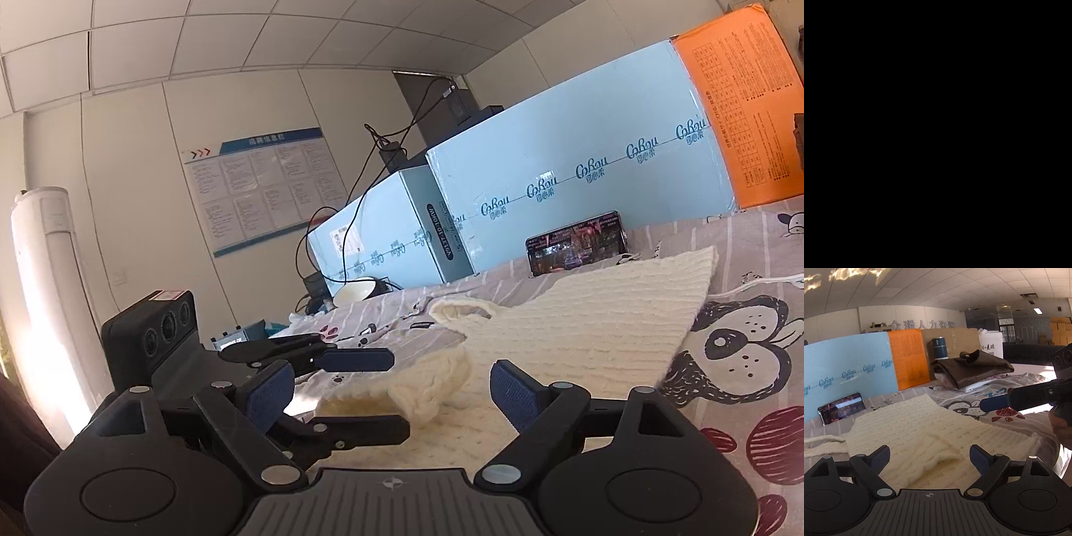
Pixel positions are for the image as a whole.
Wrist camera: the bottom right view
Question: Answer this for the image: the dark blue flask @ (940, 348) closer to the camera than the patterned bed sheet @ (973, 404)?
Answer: no

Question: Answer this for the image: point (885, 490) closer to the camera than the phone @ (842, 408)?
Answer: yes

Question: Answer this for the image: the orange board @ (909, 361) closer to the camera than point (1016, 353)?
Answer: yes

